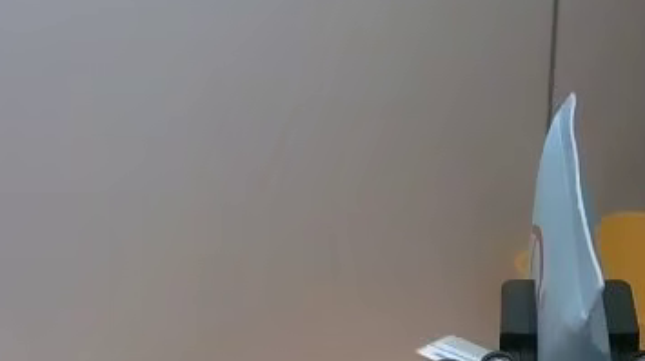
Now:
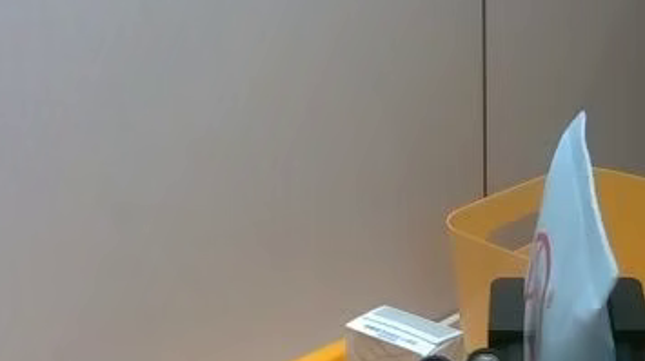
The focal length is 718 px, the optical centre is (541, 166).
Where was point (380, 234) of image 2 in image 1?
[444, 268]
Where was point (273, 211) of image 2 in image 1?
[350, 239]
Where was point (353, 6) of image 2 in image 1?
[435, 52]
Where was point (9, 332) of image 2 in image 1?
[116, 338]
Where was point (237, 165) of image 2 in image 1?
[322, 195]
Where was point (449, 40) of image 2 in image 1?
[519, 87]
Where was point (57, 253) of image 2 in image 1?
[162, 267]
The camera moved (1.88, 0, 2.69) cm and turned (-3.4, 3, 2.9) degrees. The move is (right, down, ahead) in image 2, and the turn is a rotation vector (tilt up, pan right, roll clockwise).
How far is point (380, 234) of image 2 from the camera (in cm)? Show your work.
In image 1: (444, 268)
Lens distortion: small
Without the rotation = (444, 268) rotated by (3.4, -3, -2.9) degrees = (410, 231)
Shift in x = 410 - 380 = 30 px
Pixels from centre = 410 - 541 = -131 px
Depth = (focal length · move right - pixels from centre · move ahead) / shift = (718 · 1.88 - (-131) · 2.69) / 30 = (1349.84 - (-352.39)) / 30 = 1702.23 / 30 = 56.7 cm
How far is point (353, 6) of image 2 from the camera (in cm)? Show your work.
In image 1: (435, 52)
Lens distortion: small
Without the rotation = (435, 52) rotated by (3.4, -3, -2.9) degrees = (388, 13)
Shift in x = 388 - 353 = 35 px
Pixels from centre = 388 - 541 = -153 px
Depth = (focal length · move right - pixels from centre · move ahead) / shift = (718 · 1.88 - (-153) · 2.69) / 35 = (1349.84 - (-411.57)) / 35 = 1761.41 / 35 = 50.3 cm
